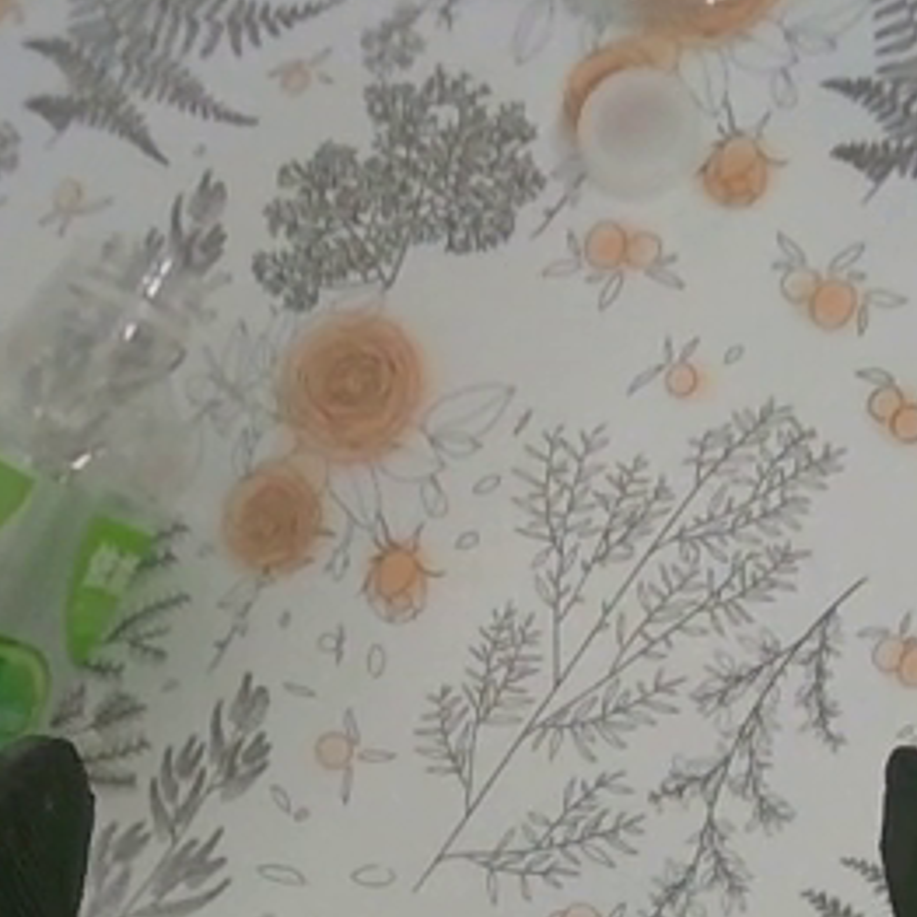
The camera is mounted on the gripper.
how wide is the white-sided cap, more than 0.082 m? (Y/N)
N

Give the 3D distance separating the white-sided cap @ (638, 131) and the bottle @ (40, 470). Tell me briefly.
About 0.181 m, straight-line.

How far is the white-sided cap from me, looking through this camera? Answer in a sentence.
It's roughly 0.368 m from the lens.

